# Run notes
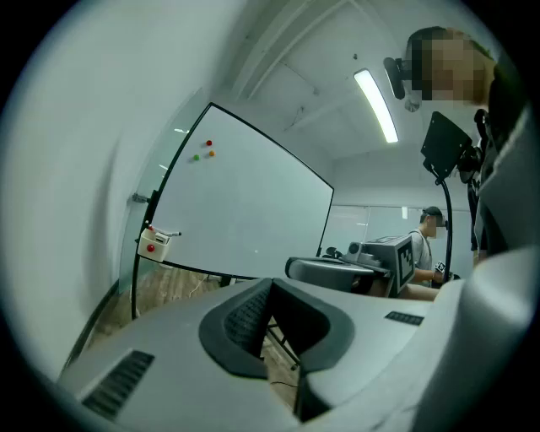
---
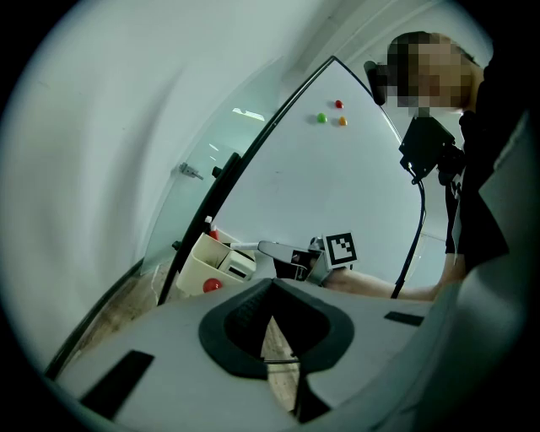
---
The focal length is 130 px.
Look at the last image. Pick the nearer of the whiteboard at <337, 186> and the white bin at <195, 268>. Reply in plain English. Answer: That's the white bin.
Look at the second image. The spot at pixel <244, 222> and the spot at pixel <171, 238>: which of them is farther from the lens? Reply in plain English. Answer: The spot at pixel <171, 238>.
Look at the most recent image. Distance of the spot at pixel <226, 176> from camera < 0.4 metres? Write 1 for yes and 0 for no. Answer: 1
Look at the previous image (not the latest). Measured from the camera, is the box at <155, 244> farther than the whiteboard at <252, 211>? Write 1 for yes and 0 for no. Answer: 0
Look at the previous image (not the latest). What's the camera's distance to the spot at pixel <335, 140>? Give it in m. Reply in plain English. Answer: Looks like 2.686 metres.
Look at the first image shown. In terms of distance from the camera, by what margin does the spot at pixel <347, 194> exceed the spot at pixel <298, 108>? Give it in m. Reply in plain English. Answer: Around 0.850 metres, I think.
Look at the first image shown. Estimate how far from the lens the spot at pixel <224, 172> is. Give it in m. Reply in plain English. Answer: The depth is 0.631 metres.
